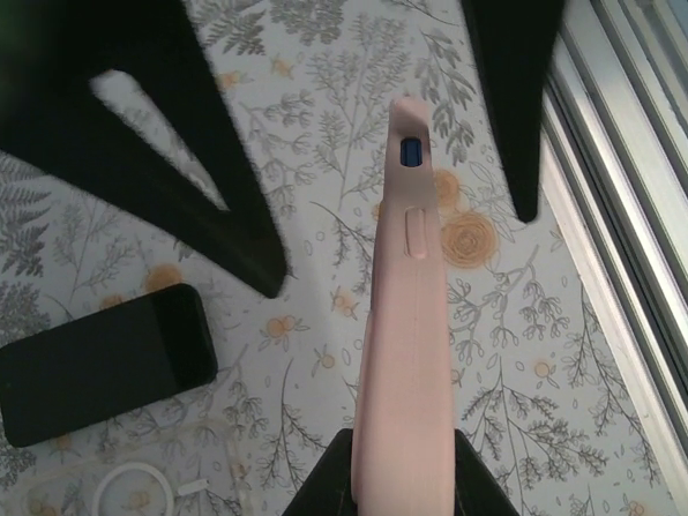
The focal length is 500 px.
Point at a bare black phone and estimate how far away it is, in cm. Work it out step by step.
Position in the image: (129, 354)
Endpoints: (85, 317), (119, 413)
Apparent size = sqrt((119 - 85)**2 + (413 - 317)**2) = 102 px
Real size ~ 7.0 cm
Depth = focal length * real size / apparent size = 500 * 7.0 / 102 = 34.3 cm
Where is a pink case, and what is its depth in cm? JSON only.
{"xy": [405, 401], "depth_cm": 6.7}
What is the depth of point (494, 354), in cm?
31.7
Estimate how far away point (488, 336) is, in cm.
32.0
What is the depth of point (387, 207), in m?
0.11
